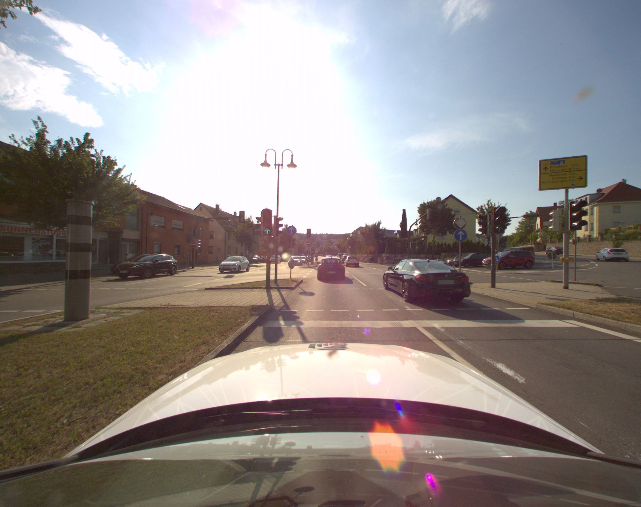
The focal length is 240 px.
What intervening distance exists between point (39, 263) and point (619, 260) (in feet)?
170

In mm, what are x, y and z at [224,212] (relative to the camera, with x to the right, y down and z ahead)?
(-21825, -8496, 52158)

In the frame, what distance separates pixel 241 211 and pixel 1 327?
23.7 meters

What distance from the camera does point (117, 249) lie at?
22.5m

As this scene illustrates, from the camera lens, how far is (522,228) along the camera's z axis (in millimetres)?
79194

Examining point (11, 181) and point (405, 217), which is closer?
point (11, 181)

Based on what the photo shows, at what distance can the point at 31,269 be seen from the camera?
52.1 feet

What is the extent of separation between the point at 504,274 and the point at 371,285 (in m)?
11.3

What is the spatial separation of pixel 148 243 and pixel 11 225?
11.1m

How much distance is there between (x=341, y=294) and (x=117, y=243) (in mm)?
24148

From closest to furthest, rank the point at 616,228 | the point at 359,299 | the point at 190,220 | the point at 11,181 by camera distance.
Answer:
the point at 359,299, the point at 11,181, the point at 190,220, the point at 616,228

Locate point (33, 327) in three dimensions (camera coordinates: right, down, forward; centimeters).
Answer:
(-579, 148, 476)

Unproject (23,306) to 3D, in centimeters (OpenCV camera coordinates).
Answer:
(-915, 163, 728)

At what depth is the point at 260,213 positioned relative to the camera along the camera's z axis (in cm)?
1244

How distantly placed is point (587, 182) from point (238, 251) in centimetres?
4863

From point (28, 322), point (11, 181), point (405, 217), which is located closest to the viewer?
point (28, 322)

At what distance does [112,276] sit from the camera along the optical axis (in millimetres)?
17291

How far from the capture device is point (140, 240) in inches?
967

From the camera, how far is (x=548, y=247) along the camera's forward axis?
5207cm

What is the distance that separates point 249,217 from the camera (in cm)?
4522

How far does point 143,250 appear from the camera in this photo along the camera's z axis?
25.3m

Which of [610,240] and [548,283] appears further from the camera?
[610,240]
